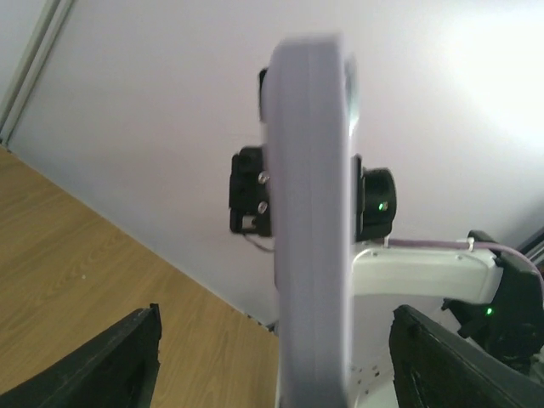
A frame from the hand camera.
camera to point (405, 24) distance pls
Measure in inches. Approx. 22.3in.
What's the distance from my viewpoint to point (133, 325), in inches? Approx. 3.1in.
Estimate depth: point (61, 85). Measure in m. Approx. 0.646m.
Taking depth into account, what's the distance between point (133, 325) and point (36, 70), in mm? Approx. 745mm.
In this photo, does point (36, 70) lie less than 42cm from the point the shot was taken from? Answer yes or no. No.
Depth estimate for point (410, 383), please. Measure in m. Approx. 0.081m.
